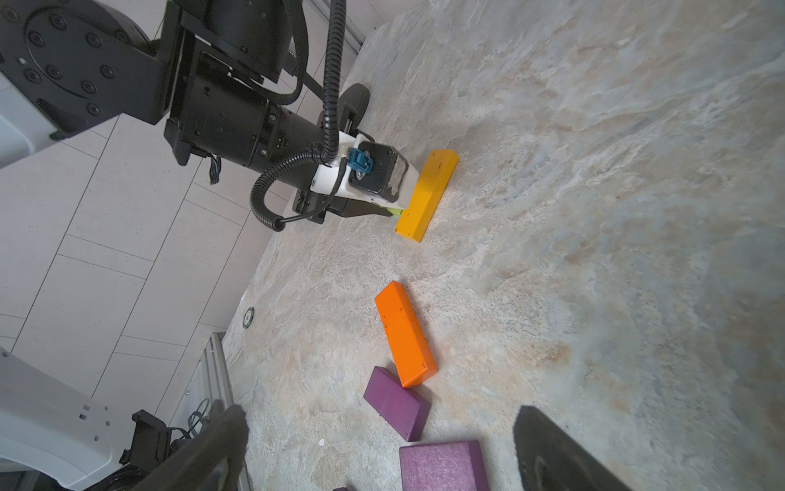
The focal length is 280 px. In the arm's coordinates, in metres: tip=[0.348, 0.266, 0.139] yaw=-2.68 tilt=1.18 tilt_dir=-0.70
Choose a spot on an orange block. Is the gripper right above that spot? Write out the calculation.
Orange block: at (406, 334)
Where the gripper would land: (520, 430)
Gap right in the picture ~ -0.076 m
Gap up in the picture ~ 0.070 m
Picture right, in the arm's axes = (cos(yaw), sin(yaw)) = (cos(-2.68), sin(-2.68)) = (-0.895, -0.445)
Picture up, in the arm's axes = (-sin(yaw), cos(yaw)) = (0.445, -0.895)
Move = gap right * picture right + gap up * picture up = -0.076 * (-0.895, -0.445) + 0.070 * (0.445, -0.895) = (0.099, -0.029) m
Goal = tip + move = (0.348, 0.266) + (0.099, -0.029) = (0.447, 0.237) m
Distance to move = sqrt(0.099**2 + (-0.029)**2) = 0.103 m
Lined up (within 0.02 m)? 0.103 >= 0.02, so no
